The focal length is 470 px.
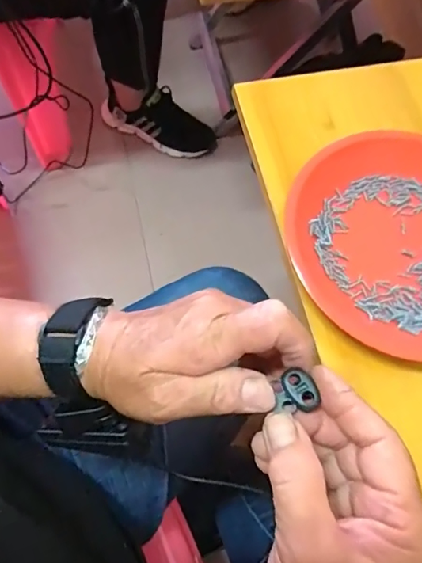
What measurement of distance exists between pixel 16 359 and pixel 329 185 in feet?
0.93

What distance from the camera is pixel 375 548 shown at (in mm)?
200

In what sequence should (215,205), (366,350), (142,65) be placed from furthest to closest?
1. (215,205)
2. (142,65)
3. (366,350)

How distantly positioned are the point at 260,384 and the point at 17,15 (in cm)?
67.2

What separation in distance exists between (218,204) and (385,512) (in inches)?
31.85

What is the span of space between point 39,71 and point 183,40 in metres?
0.46

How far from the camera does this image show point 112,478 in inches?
15.70

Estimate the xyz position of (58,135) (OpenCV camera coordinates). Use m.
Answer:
(-0.303, -0.293, 0.911)

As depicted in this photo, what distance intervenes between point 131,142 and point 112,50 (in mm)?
287

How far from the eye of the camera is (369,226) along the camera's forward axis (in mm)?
408

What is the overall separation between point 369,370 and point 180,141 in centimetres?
73.7

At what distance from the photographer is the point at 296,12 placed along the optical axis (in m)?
1.03

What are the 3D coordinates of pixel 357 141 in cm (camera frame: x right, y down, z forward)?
(12.4, -12.0, 40.6)

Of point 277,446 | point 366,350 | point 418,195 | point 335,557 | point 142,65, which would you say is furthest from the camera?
point 142,65

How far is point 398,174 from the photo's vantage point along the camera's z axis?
1.379 feet

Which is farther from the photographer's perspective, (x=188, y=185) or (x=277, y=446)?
(x=188, y=185)

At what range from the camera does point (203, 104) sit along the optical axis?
1134mm

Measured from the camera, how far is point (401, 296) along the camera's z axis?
1.271ft

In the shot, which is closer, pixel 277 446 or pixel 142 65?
pixel 277 446

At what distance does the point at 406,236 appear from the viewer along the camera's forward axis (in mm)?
408

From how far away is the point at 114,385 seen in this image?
0.25m

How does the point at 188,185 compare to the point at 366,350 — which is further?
the point at 188,185

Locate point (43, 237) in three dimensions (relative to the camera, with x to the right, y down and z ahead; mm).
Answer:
(-344, -91, 950)
